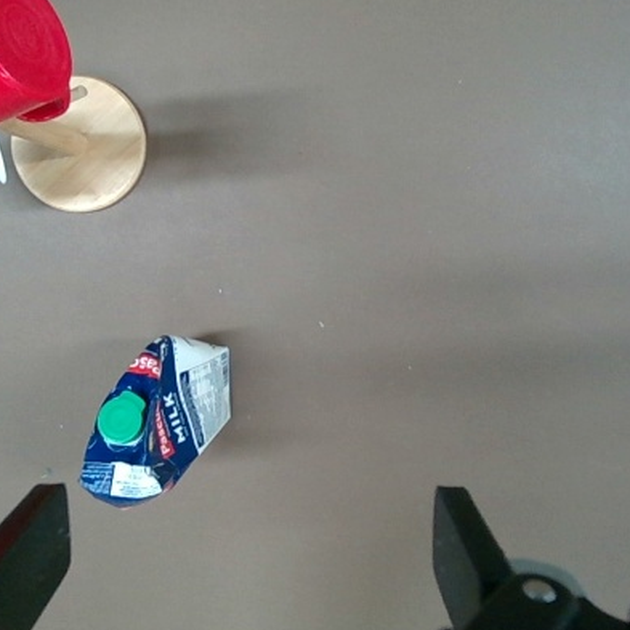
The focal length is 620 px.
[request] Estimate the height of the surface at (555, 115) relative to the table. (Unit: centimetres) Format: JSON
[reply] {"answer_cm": 0.0}
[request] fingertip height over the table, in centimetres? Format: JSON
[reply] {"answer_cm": 43.4}
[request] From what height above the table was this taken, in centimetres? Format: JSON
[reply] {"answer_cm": 59.2}
